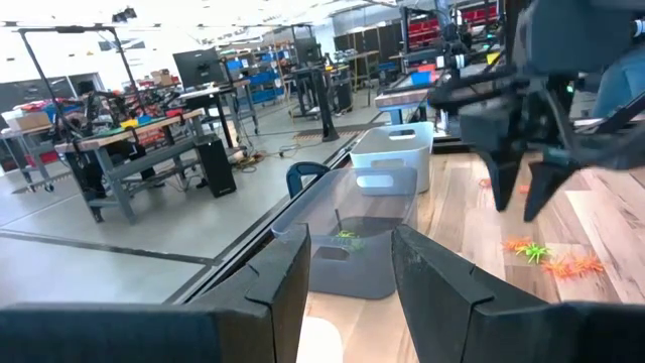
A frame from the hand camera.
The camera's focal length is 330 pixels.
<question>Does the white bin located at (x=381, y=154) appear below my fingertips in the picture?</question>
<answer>No.</answer>
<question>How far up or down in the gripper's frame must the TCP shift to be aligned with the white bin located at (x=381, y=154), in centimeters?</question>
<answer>down: 8.4</answer>
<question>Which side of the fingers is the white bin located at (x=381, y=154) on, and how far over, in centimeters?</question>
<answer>right: 8.2</answer>
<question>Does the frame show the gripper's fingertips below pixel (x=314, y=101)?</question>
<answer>Yes.</answer>
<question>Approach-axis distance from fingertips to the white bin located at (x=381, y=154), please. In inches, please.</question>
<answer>17.0</answer>
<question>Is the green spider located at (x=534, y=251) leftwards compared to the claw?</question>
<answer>No.</answer>
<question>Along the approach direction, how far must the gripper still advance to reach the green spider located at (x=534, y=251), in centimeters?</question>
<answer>22.3</answer>
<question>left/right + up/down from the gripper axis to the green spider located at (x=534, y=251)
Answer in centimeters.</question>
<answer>right: 22.7 and down: 14.1</answer>
